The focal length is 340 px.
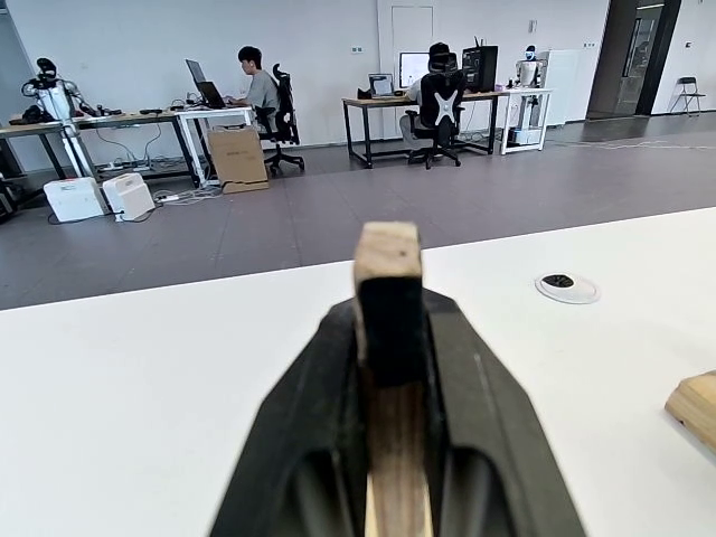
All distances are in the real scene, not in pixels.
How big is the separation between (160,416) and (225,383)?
0.046 meters

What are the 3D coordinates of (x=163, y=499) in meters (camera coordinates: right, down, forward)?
(-0.123, 0.122, 0.193)

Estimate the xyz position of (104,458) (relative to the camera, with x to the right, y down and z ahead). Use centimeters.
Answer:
(-17.6, 11.1, 21.7)

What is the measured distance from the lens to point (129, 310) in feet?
1.185

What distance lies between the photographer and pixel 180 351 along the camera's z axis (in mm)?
301

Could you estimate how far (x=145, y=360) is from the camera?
0.965 feet

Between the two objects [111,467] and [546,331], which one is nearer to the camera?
[111,467]

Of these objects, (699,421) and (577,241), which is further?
(577,241)

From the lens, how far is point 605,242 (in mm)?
447

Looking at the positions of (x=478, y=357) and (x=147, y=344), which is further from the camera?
(x=147, y=344)

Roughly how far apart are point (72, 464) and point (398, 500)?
0.244 metres

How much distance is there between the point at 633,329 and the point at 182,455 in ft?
1.203

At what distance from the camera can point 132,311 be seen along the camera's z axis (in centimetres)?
35.9

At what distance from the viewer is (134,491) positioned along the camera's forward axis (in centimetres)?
19.8

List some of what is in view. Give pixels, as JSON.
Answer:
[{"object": "round cable grommet", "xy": [567, 290]}]

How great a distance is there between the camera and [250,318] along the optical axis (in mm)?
340

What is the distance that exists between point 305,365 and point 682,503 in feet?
0.755

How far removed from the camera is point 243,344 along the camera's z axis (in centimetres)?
30.6
